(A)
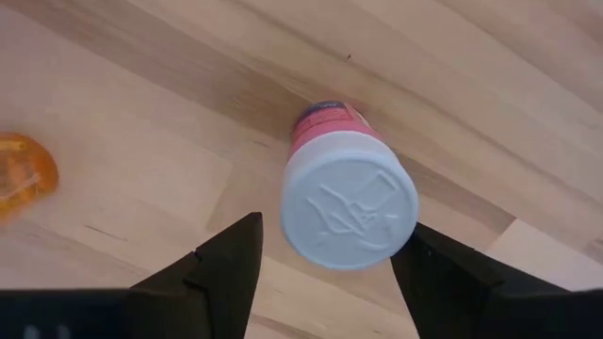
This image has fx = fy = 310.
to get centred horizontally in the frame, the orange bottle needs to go right.
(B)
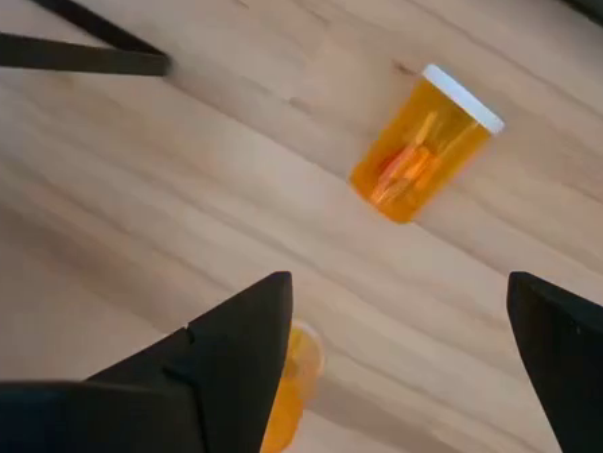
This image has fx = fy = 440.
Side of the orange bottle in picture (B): right.
